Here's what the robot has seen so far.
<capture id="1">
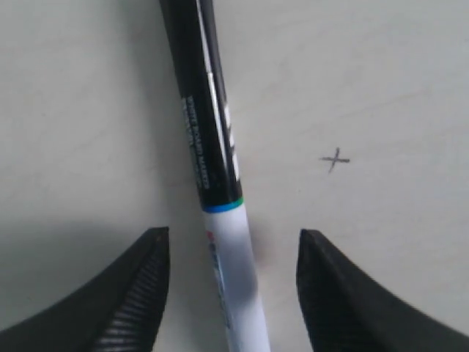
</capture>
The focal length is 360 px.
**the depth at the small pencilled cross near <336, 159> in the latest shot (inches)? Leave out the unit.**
5.0

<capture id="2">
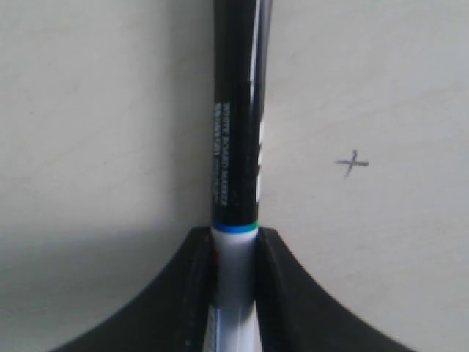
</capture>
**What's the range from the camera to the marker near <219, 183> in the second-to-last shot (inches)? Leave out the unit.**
4.6

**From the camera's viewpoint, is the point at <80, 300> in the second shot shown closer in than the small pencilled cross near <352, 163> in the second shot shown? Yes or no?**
No.

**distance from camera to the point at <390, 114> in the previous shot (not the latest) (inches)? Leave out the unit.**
4.8

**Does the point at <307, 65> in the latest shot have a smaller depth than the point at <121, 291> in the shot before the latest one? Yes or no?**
No.

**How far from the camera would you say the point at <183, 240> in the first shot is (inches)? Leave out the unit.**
5.4

